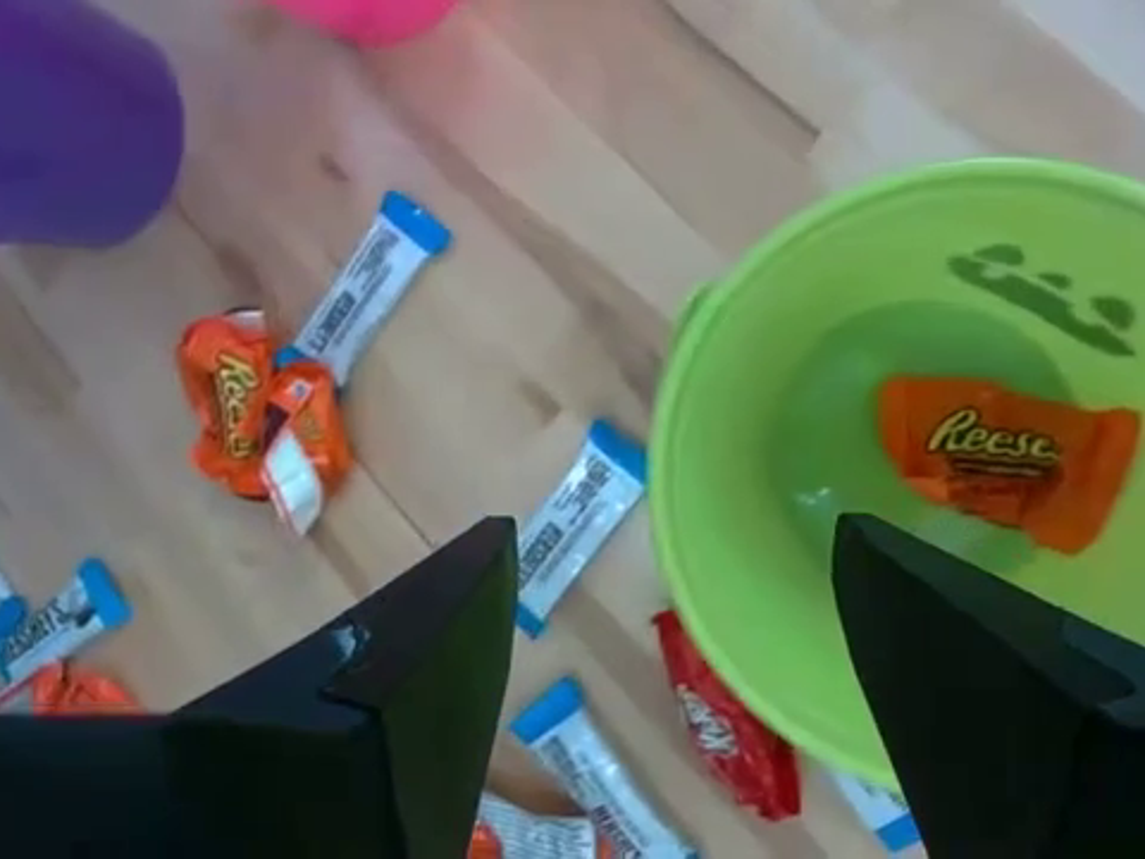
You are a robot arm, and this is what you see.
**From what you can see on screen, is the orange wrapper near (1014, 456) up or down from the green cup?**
down

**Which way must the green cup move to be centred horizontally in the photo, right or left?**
left

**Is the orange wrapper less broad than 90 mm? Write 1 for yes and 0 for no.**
1

